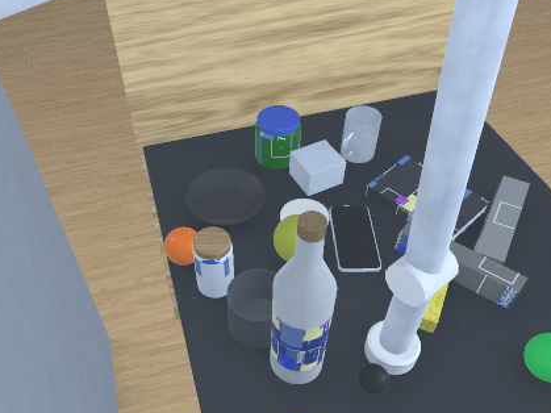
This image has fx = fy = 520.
How far away from the viewer does pixel 410,325 sit? Measure in cm.
Approx. 67.8 cm

How far is it from the phone at pixel 354,240 over to the jar at pixel 213,261? Measure in cm.
Approx. 27.4 cm

If you measured straight from pixel 400,318 to pixel 236,200 with a ruler, what would you get? Measure in cm.
Approx. 41.3 cm

What depth does the camera see the jar at pixel 213,261 at? Measure in cm.
Approx. 75.9 cm

Looking at this photo, is the phone at pixel 354,240 farther from the camera than pixel 266,50? Return a boolean.
False

distance from camera to pixel 225,261? Measure in cm.
Approx. 76.6 cm

Estimate, in the real 3D scene, the distance from pixel 410,325 to pixel 293,292. Measure in cm.
Approx. 18.3 cm

Please tell me the depth of pixel 400,318 as seen from the camera. Measure in cm.
Approx. 67.3 cm

